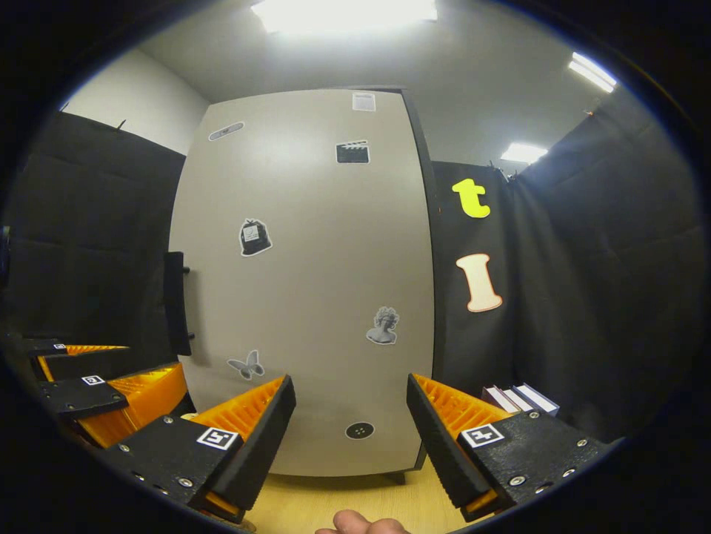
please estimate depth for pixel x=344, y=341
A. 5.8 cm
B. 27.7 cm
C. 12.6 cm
B
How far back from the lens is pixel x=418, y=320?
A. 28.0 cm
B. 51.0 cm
A
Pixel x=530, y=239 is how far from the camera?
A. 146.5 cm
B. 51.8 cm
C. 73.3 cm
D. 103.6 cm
D
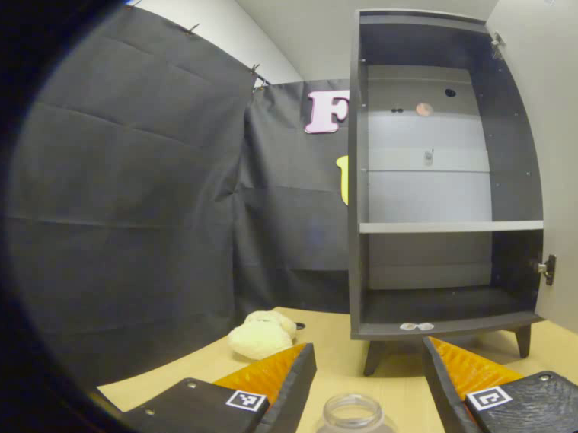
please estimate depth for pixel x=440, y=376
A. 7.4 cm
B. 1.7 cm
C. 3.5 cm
A
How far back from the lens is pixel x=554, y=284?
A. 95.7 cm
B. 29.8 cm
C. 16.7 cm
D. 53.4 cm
C
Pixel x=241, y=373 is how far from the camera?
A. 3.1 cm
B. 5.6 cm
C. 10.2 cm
C
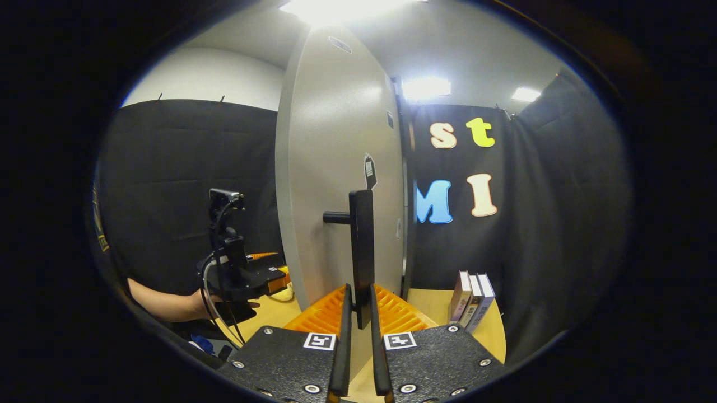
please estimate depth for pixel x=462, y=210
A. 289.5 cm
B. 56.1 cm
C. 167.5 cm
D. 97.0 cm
D
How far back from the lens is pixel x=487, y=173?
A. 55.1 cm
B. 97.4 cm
B
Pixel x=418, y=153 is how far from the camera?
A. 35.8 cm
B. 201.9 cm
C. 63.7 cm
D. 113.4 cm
D
